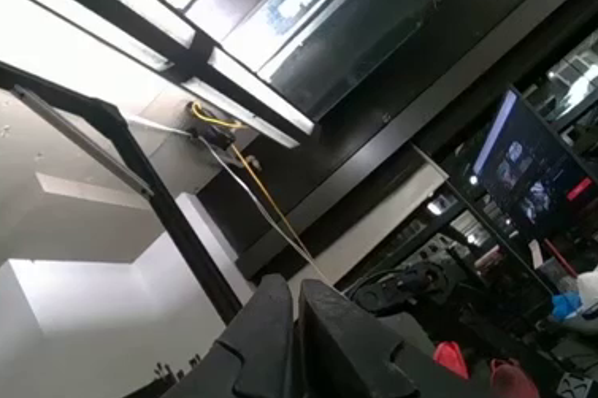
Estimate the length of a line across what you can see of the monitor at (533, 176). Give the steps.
Actual size ≈ 30.8 cm
Edges: (491, 128), (568, 217)
Size in the image = √((568 − 491)² + (217 − 128)²) = 118 px
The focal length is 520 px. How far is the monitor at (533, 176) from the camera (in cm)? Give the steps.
Depth = focal length × actual size ÷ size in the image = 520 × 30.8 ÷ 118 = 135.7 cm
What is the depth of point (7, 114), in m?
2.659
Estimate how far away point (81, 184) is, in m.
3.404
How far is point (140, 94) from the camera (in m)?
3.149
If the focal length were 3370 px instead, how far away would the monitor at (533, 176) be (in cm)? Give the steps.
Depth = focal length × actual size ÷ size in the image = 3370 × 30.8 ÷ 118 = 879.6 cm
